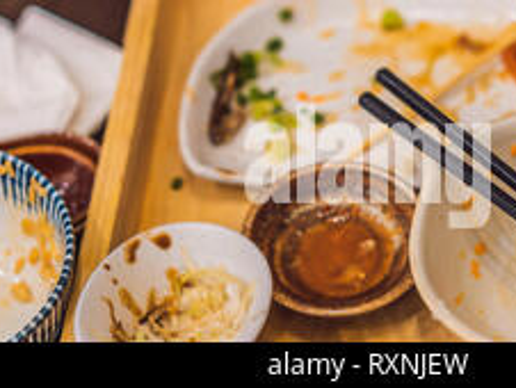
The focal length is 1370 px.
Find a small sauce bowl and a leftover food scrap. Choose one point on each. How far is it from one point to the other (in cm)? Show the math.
Small sauce bowl: pixel (336, 238), depth ≈ 71.2 cm
Leftover food scrap: pixel (186, 309), depth ≈ 67.9 cm
Difference across the image ≈ 8.1 cm
Depth difference = 71.2 - 67.9 = 3.3 cm
Total distance = sqrt(difference across the image^2 + depth difference^2) = sqrt(8.1^2 + 3.3^2) = 8.7 cm
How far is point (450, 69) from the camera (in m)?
0.811
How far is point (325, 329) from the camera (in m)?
0.689
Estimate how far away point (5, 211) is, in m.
0.710
